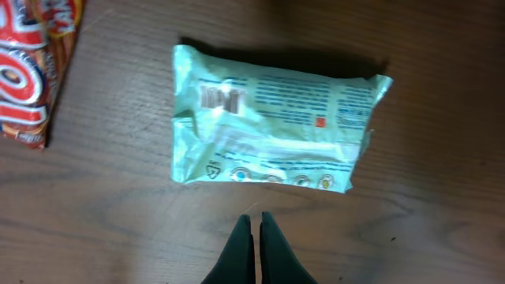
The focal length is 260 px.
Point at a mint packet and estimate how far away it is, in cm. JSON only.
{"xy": [269, 121], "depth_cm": 14.1}
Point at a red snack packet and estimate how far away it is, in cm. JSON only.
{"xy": [39, 22], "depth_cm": 11.0}
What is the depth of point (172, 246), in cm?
23.3
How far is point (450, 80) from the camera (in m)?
0.173
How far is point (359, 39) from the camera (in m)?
0.152
